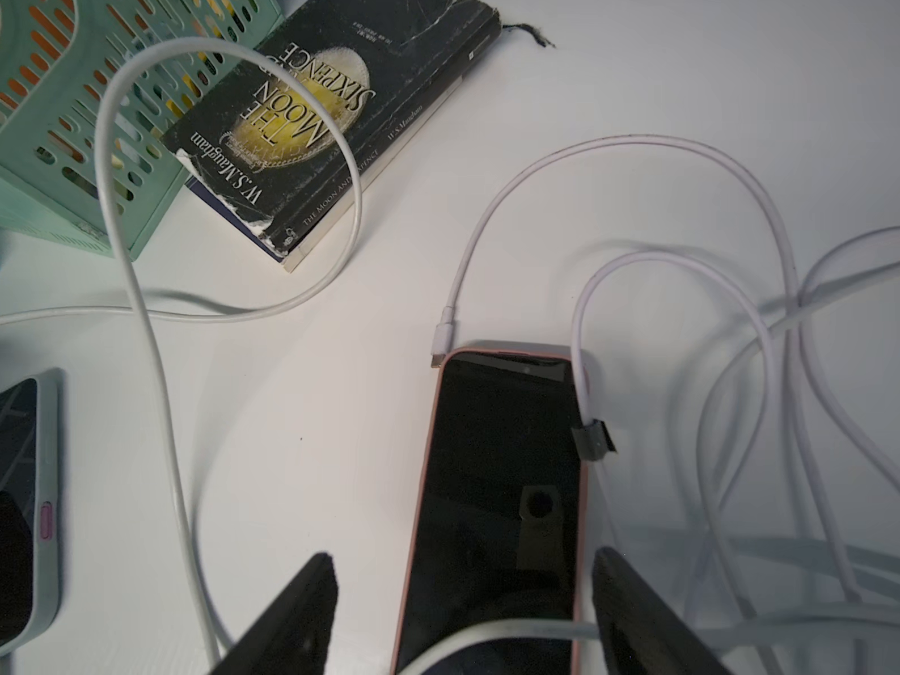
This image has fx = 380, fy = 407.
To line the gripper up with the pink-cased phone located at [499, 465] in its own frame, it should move 0.02 m right and 0.04 m down.
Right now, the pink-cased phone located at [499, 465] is 0.08 m from the gripper tips.
